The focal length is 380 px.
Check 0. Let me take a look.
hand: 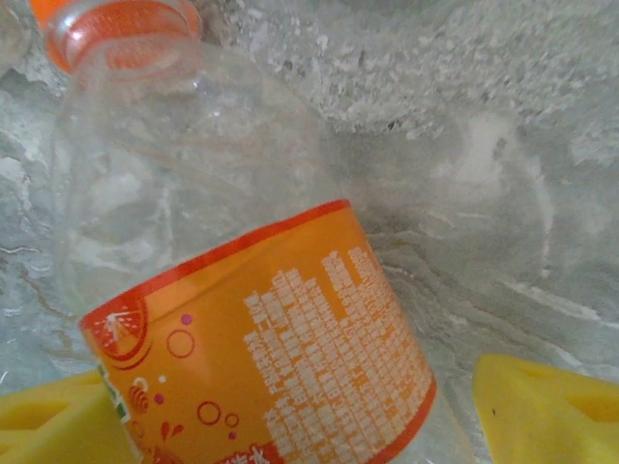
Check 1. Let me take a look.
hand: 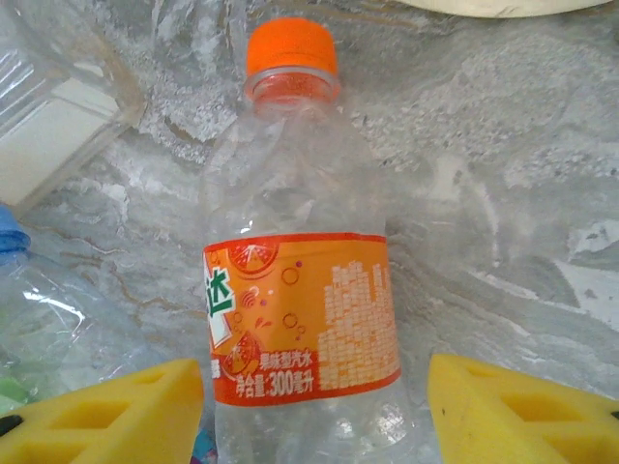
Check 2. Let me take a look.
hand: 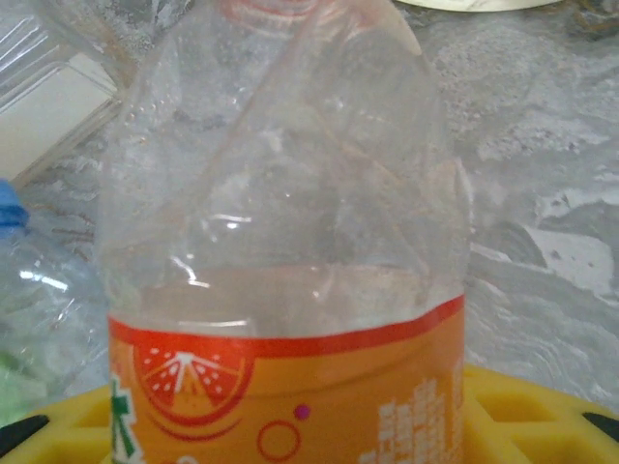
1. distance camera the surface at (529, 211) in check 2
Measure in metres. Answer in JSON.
{"result_m": 0.147}
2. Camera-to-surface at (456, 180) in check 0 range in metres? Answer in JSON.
{"result_m": 0.095}
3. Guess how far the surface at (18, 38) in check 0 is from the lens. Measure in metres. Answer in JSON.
{"result_m": 0.106}
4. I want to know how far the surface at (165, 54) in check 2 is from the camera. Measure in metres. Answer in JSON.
{"result_m": 0.162}
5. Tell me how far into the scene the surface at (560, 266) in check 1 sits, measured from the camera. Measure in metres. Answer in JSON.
{"result_m": 0.132}
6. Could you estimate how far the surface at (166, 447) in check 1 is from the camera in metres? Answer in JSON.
{"result_m": 0.073}
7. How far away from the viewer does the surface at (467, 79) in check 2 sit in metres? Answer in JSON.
{"result_m": 0.151}
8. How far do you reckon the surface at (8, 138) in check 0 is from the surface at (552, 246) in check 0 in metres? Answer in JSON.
{"result_m": 0.158}
